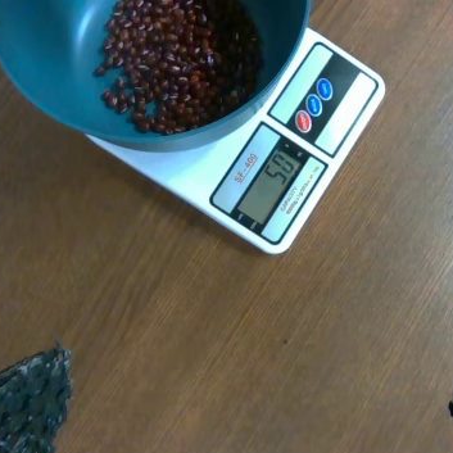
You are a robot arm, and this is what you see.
How much more forward travel do the fingers need to be level with the white scale at 288,180 (millimeters)? A rough figure will do. -> about 203 mm
Sideways adjustment for the white scale at 288,180 (millimeters)? A rough figure will do. -> 13 mm to the right
